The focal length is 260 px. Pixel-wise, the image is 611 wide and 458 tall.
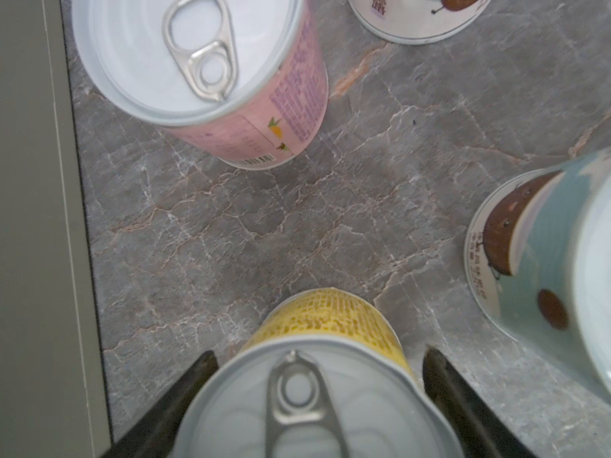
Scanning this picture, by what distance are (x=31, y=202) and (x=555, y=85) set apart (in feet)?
0.83

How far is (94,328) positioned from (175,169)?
95 millimetres

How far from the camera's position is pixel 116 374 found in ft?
0.50

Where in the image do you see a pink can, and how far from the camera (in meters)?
(220, 99), 0.077 meters

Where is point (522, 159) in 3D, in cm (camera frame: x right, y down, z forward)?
(9.8, -2.9, 11.1)

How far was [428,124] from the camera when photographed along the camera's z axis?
120 millimetres

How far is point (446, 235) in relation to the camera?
118 millimetres

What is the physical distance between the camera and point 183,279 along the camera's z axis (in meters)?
0.15

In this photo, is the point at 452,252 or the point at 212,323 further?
the point at 212,323

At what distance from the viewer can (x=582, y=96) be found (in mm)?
106

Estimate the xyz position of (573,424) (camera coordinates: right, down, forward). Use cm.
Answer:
(11.4, 7.8, 10.6)

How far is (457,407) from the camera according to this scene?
0.235ft

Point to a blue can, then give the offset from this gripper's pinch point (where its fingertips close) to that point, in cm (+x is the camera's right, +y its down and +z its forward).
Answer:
(530, 258), offset (6.0, -3.9, -2.5)

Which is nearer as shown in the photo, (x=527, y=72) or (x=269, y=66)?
(x=269, y=66)

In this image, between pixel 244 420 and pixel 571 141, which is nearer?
pixel 244 420

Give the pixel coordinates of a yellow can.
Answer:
(324, 317)

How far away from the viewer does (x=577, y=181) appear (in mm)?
64

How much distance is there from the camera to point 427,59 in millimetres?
120

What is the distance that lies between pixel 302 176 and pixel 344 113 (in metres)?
0.04

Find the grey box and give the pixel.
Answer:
[2, 237]

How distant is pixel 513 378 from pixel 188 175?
0.602ft
